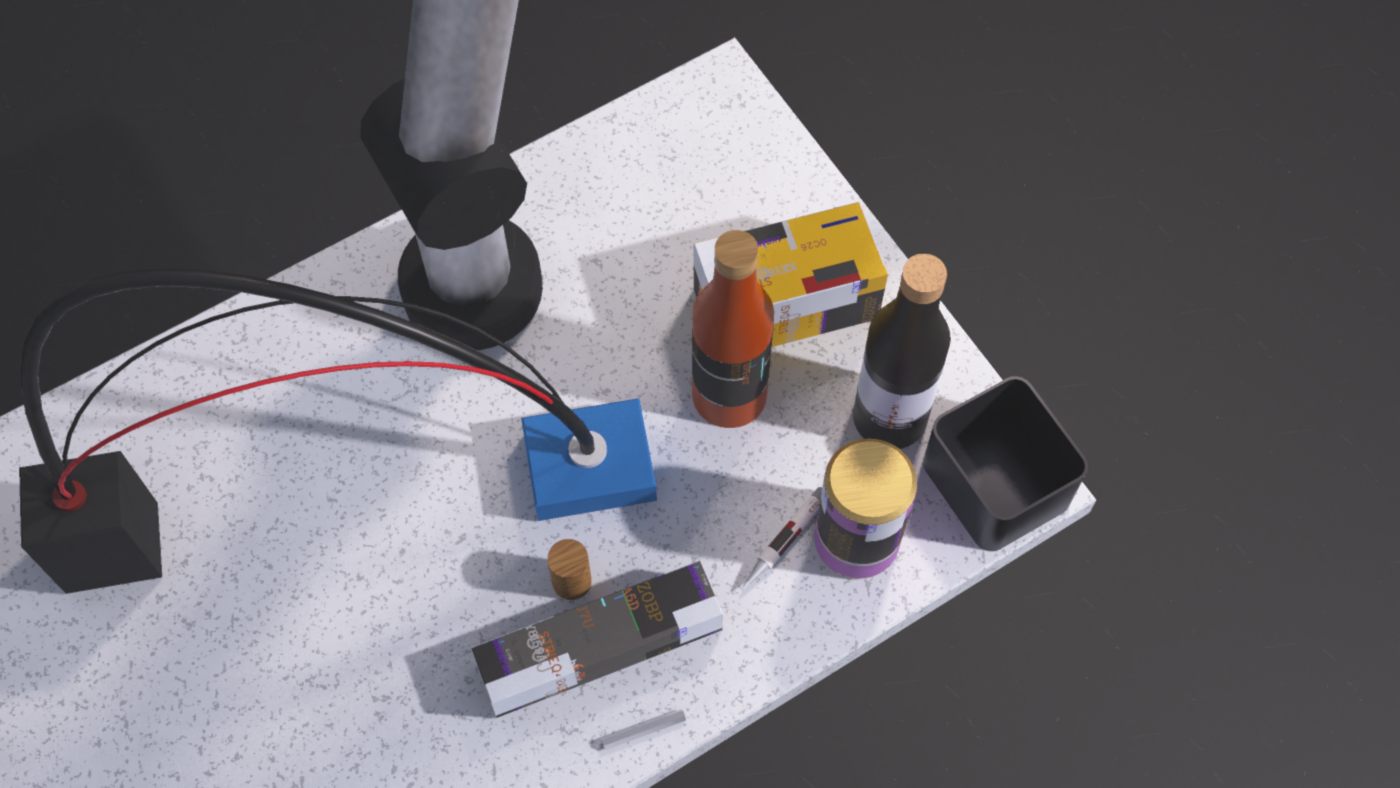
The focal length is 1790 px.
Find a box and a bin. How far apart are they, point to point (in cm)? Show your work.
Box: pixel (812, 271), depth ≈ 139.2 cm
Bin: pixel (1003, 463), depth ≈ 140.2 cm
Difference in the image plane ≈ 21.3 cm
Depth difference = 140.2 − 139.2 = 1.0 cm
Distance = √(difference in the image plane² + depth difference²) = √(21.3² + 1.0²) = 21.3 cm
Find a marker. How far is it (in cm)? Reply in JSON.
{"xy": [786, 536], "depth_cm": 136.4}
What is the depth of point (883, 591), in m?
1.359
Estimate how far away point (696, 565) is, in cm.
132.5
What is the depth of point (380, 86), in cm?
240.1
